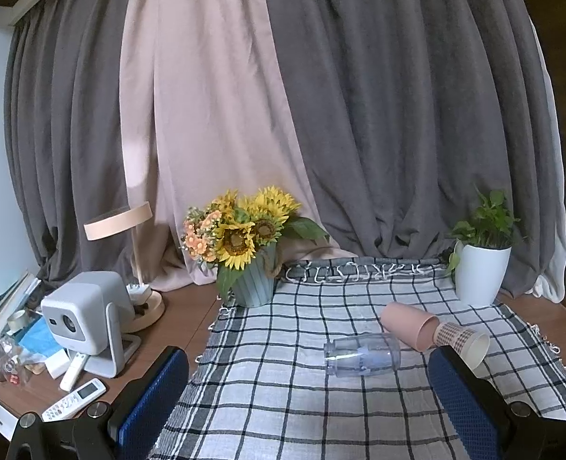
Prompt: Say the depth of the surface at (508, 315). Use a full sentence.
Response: The camera is separated from the surface at (508, 315) by 0.488 m.

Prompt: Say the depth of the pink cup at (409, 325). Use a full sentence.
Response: The camera is separated from the pink cup at (409, 325) by 0.461 m.

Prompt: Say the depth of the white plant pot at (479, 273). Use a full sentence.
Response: The camera is separated from the white plant pot at (479, 273) by 0.528 m.

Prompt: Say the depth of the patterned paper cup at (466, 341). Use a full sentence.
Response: The camera is separated from the patterned paper cup at (466, 341) by 0.383 m.

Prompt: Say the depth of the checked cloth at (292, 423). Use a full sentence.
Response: The camera is separated from the checked cloth at (292, 423) by 0.353 m.

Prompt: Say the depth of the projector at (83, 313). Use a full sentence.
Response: The camera is separated from the projector at (83, 313) by 0.412 m.

